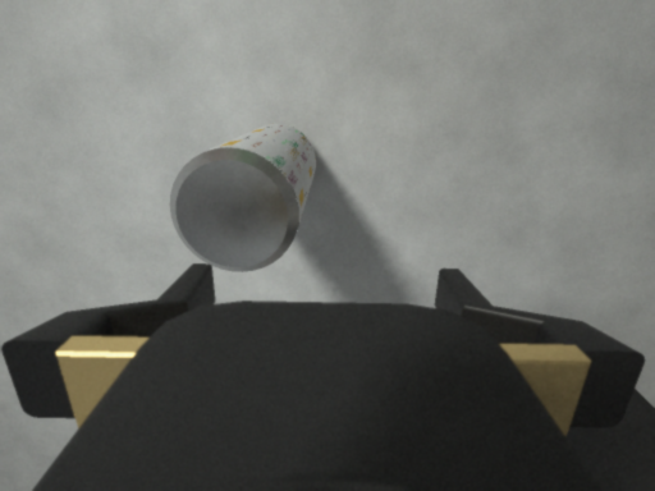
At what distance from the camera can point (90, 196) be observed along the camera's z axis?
29.1 cm

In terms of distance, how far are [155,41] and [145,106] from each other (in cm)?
4.3

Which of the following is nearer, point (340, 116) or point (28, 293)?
point (340, 116)

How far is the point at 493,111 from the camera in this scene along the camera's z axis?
0.26 meters

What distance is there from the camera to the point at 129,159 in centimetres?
28.0

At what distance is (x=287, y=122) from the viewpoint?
26.7cm

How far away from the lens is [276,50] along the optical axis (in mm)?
250

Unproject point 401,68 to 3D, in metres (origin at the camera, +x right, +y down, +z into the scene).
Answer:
(0.049, -0.117, 0.252)

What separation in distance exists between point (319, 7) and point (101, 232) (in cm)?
23.1

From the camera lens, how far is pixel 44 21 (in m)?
0.25

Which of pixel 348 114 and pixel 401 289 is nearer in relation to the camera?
pixel 348 114

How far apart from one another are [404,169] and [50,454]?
45.4 cm

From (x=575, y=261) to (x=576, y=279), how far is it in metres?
0.02

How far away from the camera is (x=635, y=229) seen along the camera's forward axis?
0.29 metres

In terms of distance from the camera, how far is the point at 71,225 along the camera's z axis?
0.30 metres

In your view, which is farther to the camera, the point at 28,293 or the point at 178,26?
the point at 28,293

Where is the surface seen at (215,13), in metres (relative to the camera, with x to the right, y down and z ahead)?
(-0.071, -0.148, 0.243)
